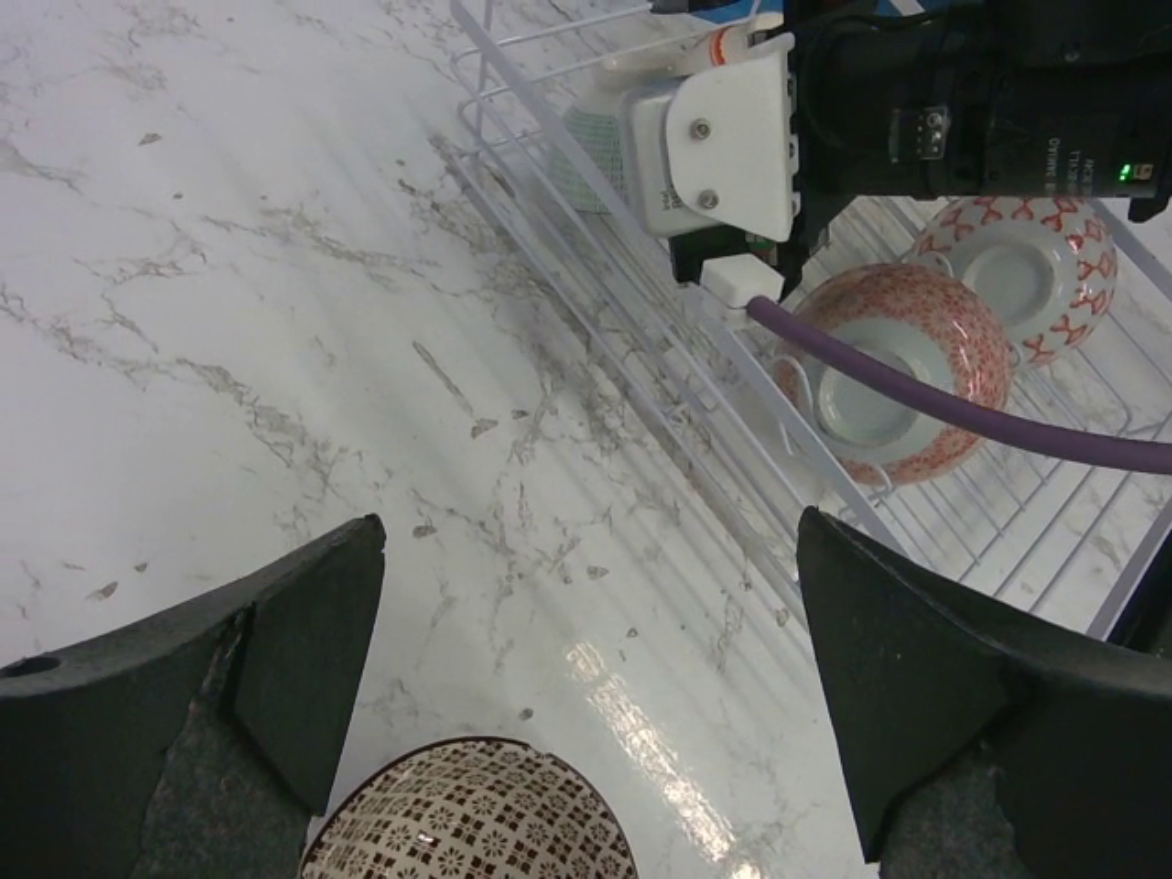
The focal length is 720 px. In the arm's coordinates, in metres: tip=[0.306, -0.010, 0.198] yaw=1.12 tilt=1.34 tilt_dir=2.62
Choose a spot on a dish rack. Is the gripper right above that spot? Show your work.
Dish rack: at (1039, 531)
Going straight down, the gripper lands at: (471, 666)
Offset right in the picture ~ 0.364 m
Offset up in the picture ~ 0.100 m
Picture right, in the arm's axes = (cos(yaw), sin(yaw)) = (cos(1.12), sin(1.12)) = (0.436, 0.900)
Picture up, in the arm's axes = (-sin(yaw), cos(yaw)) = (-0.900, 0.436)
Move = offset right * picture right + offset up * picture up = 0.364 * (0.436, 0.900) + 0.100 * (-0.900, 0.436) = (0.069, 0.371) m
Goal = tip + move = (0.306, -0.010) + (0.069, 0.371) = (0.375, 0.361) m
Length of the move = sqrt(0.069**2 + 0.371**2) = 0.377 m
Lined up (within 0.02 m)? 0.377 >= 0.02, so no
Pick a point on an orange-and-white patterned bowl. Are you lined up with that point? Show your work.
Orange-and-white patterned bowl: at (1039, 260)
Going straight down, the gripper lands at: (471, 666)
Offset right in the picture ~ 0.285 m
Offset up in the picture ~ 0.212 m
Picture right, in the arm's axes = (cos(yaw), sin(yaw)) = (cos(1.12), sin(1.12)) = (0.436, 0.900)
Picture up, in the arm's axes = (-sin(yaw), cos(yaw)) = (-0.900, 0.436)
Move = offset right * picture right + offset up * picture up = 0.285 * (0.436, 0.900) + 0.212 * (-0.900, 0.436) = (-0.067, 0.349) m
Goal = tip + move = (0.306, -0.010) + (-0.067, 0.349) = (0.239, 0.339) m
Length of the move = sqrt((-0.067)**2 + 0.349**2) = 0.355 m
Lined up (within 0.02 m)? 0.355 >= 0.02, so no
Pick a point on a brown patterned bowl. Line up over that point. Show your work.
Brown patterned bowl: at (909, 315)
Going straight down, the gripper lands at: (471, 666)
Offset right in the picture ~ 0.173 m
Offset up in the picture ~ 0.144 m
Picture right, in the arm's axes = (cos(yaw), sin(yaw)) = (cos(1.12), sin(1.12)) = (0.436, 0.900)
Picture up, in the arm's axes = (-sin(yaw), cos(yaw)) = (-0.900, 0.436)
Move = offset right * picture right + offset up * picture up = 0.173 * (0.436, 0.900) + 0.144 * (-0.900, 0.436) = (-0.054, 0.218) m
Goal = tip + move = (0.306, -0.010) + (-0.054, 0.218) = (0.252, 0.208) m
Length of the move = sqrt((-0.054)**2 + 0.218**2) = 0.225 m
Lined up before the move (within 0.02 m)? 0.225 >= 0.02, so no
